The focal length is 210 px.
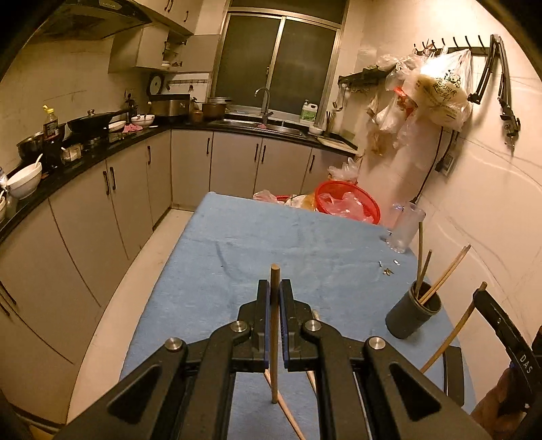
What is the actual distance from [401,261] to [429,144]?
19.23 inches

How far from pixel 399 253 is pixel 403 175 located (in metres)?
0.488

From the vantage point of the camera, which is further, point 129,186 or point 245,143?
point 245,143

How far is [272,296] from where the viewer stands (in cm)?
11.3

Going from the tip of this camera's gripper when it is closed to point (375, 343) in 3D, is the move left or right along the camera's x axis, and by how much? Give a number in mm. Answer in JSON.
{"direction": "right", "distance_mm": 40}

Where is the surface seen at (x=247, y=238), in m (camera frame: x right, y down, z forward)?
(-0.053, 0.014, 0.485)

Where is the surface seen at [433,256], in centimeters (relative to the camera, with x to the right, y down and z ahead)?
(60.1, 8.9, 58.8)

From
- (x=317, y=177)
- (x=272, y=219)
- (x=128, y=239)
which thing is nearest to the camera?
(x=272, y=219)

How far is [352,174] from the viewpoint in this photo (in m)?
1.252

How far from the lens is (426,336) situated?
1.058ft

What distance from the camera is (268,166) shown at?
1.511 metres

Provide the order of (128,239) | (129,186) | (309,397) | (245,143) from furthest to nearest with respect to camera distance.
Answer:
(245,143), (128,239), (129,186), (309,397)

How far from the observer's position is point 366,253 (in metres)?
0.530

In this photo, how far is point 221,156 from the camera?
4.835 ft

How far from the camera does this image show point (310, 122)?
5.844 ft

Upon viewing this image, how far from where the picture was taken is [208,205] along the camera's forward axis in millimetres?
567

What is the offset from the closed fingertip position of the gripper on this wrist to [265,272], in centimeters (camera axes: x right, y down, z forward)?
(-0.9, 4.6, 28.0)

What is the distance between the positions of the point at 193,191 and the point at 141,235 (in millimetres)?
601

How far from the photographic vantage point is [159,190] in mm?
1418

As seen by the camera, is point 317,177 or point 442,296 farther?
point 317,177

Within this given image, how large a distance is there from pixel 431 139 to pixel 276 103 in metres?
1.603

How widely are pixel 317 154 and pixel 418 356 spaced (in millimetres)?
1415

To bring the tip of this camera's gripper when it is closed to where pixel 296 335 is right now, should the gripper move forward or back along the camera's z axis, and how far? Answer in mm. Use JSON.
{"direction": "back", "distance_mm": 54}

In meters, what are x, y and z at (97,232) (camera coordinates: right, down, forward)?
(-0.850, -0.001, 0.761)

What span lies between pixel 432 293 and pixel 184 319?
45.6cm

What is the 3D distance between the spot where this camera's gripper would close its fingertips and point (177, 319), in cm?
23.7
